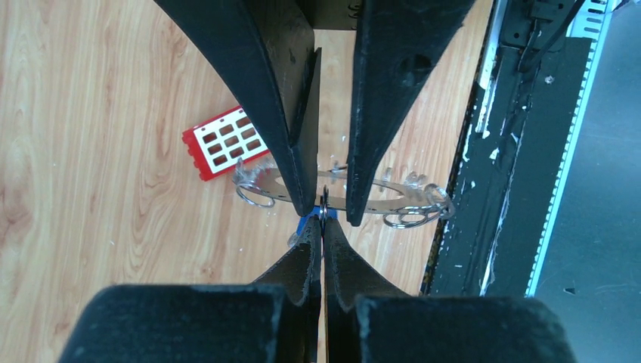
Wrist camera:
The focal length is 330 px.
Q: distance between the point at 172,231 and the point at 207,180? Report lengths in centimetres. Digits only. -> 10.0
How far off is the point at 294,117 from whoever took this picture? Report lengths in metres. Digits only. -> 0.104
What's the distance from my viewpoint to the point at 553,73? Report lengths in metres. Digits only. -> 0.382
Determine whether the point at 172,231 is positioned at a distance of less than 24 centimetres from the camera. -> no
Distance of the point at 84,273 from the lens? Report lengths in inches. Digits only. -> 17.3
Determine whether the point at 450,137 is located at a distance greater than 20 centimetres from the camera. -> yes
